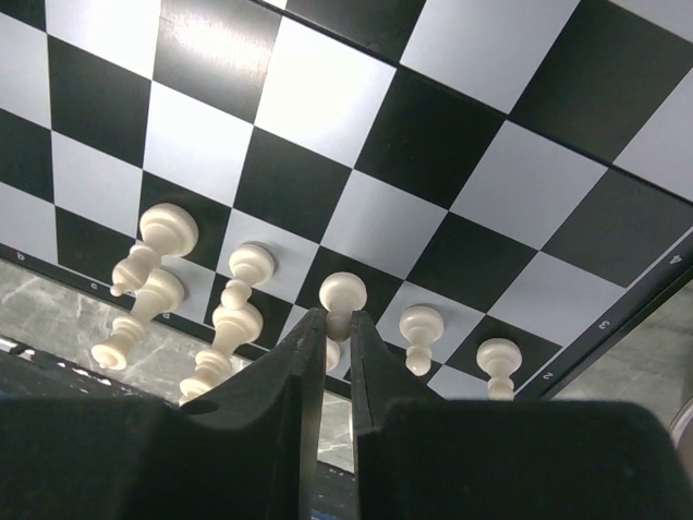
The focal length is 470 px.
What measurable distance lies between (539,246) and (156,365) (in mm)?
205

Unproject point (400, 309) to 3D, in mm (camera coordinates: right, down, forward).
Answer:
(20, 18, 172)

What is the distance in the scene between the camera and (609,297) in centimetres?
15.2

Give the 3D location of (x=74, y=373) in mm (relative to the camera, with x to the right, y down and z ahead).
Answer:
(-157, 65, 275)

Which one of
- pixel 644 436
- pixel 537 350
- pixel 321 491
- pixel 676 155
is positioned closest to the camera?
pixel 644 436

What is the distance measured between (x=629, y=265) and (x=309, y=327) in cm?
10.0

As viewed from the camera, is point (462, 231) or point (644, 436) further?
point (462, 231)

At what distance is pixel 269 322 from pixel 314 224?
54 millimetres

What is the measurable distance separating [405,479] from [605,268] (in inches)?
5.50

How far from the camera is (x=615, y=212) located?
13.4 cm

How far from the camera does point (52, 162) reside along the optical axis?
0.16 meters

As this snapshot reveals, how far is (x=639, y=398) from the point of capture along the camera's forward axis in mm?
201

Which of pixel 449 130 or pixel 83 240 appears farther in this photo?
pixel 83 240

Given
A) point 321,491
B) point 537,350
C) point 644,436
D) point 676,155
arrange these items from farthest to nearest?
point 321,491 > point 537,350 > point 676,155 > point 644,436

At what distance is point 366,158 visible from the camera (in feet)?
0.45

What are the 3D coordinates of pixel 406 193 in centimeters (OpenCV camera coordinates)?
(1.8, -2.0, 14.2)

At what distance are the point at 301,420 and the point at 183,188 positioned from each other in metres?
0.10

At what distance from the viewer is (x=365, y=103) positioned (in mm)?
128

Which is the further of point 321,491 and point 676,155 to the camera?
point 321,491

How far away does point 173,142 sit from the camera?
0.484 feet

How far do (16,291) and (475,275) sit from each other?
22.6 centimetres

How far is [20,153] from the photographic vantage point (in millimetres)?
162

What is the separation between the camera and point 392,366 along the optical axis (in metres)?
0.10
